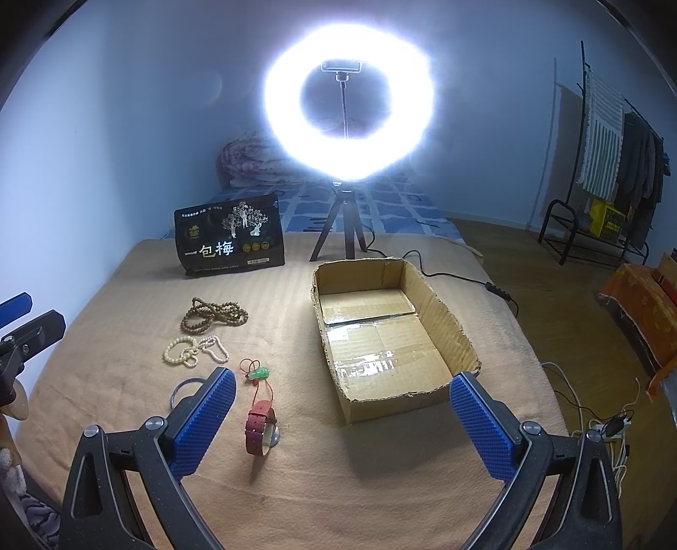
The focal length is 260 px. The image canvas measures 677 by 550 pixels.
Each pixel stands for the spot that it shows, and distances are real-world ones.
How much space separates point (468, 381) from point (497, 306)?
0.454 meters

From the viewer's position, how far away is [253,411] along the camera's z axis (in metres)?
0.237

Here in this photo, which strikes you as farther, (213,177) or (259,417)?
(213,177)

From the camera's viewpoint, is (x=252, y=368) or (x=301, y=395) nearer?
(x=301, y=395)

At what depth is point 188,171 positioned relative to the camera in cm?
84.9

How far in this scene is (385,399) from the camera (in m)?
0.236

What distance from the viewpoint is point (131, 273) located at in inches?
20.54

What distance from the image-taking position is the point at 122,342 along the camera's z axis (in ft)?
1.150

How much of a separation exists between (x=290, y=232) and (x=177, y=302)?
1.146 feet

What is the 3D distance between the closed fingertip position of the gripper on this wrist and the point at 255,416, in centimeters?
16.0

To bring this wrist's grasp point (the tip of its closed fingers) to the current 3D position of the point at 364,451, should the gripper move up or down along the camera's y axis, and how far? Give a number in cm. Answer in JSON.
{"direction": "down", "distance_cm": 13.9}

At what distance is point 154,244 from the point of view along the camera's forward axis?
0.627m

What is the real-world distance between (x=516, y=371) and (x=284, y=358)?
35.9 centimetres

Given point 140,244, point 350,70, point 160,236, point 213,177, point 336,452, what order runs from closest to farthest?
point 336,452
point 350,70
point 140,244
point 160,236
point 213,177

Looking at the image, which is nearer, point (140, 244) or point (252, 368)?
point (252, 368)

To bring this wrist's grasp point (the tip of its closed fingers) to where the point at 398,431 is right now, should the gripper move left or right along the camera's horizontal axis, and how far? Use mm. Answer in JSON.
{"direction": "right", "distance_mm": 67}

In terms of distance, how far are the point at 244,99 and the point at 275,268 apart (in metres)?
1.344

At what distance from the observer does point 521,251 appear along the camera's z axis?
1.420 metres

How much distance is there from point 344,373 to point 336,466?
0.411 feet

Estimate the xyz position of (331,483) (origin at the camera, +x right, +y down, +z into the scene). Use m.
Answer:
(-0.010, 0.200, 0.221)

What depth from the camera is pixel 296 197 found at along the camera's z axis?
0.983 metres

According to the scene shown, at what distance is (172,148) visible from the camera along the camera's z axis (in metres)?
0.705

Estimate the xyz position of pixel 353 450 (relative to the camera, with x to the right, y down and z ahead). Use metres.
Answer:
(0.015, 0.175, 0.254)

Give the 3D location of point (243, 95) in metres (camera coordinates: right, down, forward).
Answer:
(-0.577, -1.180, 1.133)

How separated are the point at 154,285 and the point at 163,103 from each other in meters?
0.687

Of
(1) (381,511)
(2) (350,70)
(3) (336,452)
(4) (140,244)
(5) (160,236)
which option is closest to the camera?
(1) (381,511)

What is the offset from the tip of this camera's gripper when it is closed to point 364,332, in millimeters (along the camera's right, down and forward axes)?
(36, 22, 262)
